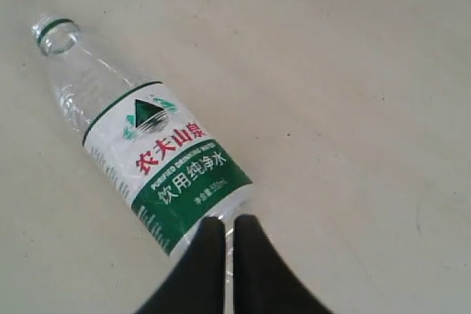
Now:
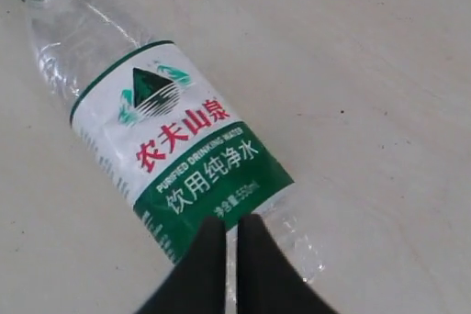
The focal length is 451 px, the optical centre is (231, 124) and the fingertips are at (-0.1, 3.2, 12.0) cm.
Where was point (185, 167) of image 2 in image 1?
[173, 169]
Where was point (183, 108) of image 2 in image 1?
[171, 128]
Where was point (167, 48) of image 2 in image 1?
[158, 86]
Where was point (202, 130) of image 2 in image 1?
[185, 143]
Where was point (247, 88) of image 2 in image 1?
[217, 117]
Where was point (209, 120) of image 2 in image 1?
[191, 137]
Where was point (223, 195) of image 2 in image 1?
[201, 188]
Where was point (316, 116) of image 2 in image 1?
[269, 138]
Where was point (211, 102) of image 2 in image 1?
[192, 124]
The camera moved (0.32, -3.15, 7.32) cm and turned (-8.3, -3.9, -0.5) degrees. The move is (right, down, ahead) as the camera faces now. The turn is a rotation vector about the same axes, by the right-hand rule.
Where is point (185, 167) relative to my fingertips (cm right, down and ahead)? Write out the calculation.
In image 1: (173, 169)
Lens distortion: small
Without the rotation = (173, 169) rotated by (8.3, 3.9, 0.5) degrees = (204, 103)
Parallax in y = 103 - 167 = -64 px
Pixels from centre = 103 - 124 = -21 px
Depth = (focal length * move down - pixels from centre * move ahead) / parallax = (451 * (-3.15) - (-21) * 7.32) / (-64) = (-1420.65 - (-153.72)) / (-64) = -1266.93 / (-64) = 19.8 cm
Right of the camera = (x - centre x) * depth / focal length = (185 - 231) * 19.8 / 451 = -2.0 cm
Down from the camera = (y - centre y) * depth / focal length = (167 - 124) * 19.8 / 451 = 1.9 cm
Offset = (right, down, depth) - fingertips = (-2.0, 1.9, 19.8) - (-0.1, 3.2, 12.0) = (-1.9, -1.3, 7.8) cm
If I closed now, would that point be between the fingertips? no
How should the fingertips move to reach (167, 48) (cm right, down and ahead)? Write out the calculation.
In image 1: (158, 86)
Lens distortion: small
Without the rotation = (158, 86) rotated by (8.3, 3.9, 0.5) degrees = (189, 19)
Parallax in y = 19 - 48 = -29 px
Pixels from centre = 19 - 124 = -105 px
Depth = (focal length * move down - pixels from centre * move ahead) / parallax = (451 * (-3.15) - (-105) * 7.32) / (-29) = (-1420.65 - (-768.6)) / (-29) = -652.05 / (-29) = 22.5 cm
Right of the camera = (x - centre x) * depth / focal length = (167 - 231) * 22.5 / 451 = -3.2 cm
Down from the camera = (y - centre y) * depth / focal length = (48 - 124) * 22.5 / 451 = -3.8 cm
Offset = (right, down, depth) - fingertips = (-3.2, -3.8, 22.5) - (-0.1, 3.2, 12.0) = (-3.1, -7.0, 10.5) cm
If I closed now, would that point be between the fingertips? no
